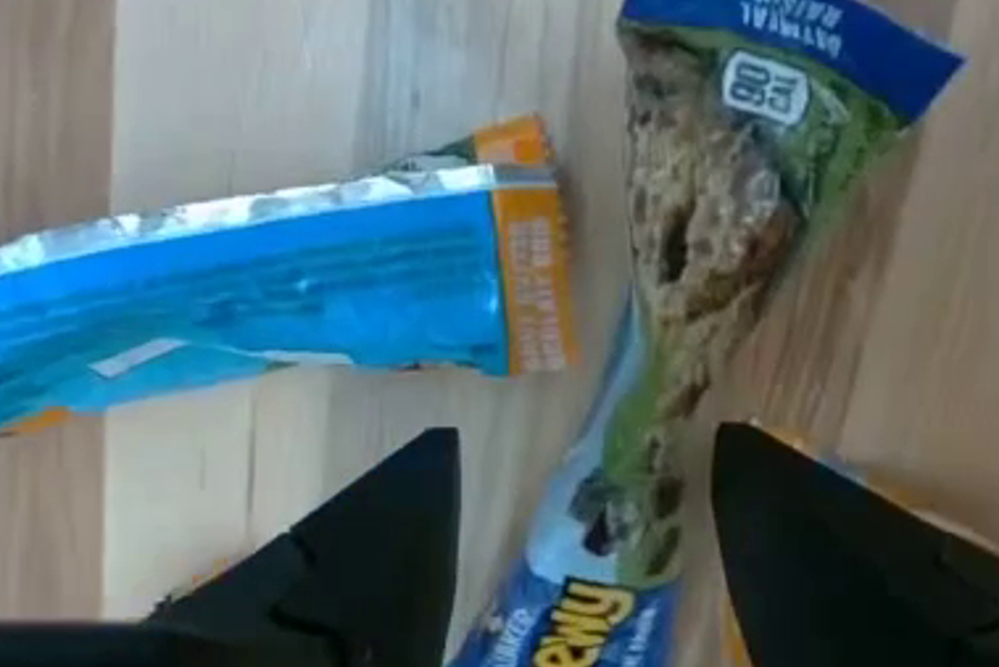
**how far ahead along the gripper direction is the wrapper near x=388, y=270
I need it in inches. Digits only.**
0.7

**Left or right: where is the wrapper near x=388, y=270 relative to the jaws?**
left

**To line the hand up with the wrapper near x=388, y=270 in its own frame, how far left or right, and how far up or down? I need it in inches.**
left: 1.1, up: 0.8

